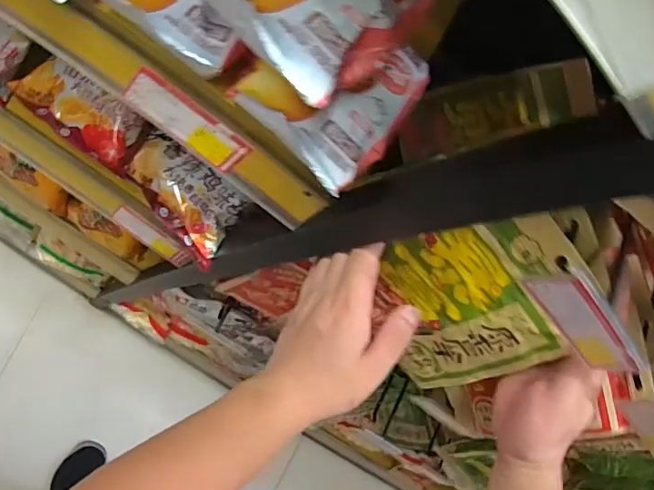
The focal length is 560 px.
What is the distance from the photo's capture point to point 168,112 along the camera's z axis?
364 millimetres

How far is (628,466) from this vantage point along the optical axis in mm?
585

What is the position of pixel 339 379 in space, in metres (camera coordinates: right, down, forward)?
(0.009, 0.093, 0.381)

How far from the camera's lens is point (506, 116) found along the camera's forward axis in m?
0.42

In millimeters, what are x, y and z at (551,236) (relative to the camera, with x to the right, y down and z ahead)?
(141, -9, 334)

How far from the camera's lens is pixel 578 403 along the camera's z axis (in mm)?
355

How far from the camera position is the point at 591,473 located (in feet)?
2.00

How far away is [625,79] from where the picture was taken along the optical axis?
0.18 meters

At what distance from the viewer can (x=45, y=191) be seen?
731 millimetres

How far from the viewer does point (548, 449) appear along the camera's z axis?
37.0 cm

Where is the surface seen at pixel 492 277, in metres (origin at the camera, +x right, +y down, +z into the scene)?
(0.115, 0.020, 0.375)

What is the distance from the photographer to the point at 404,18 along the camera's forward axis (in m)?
0.30
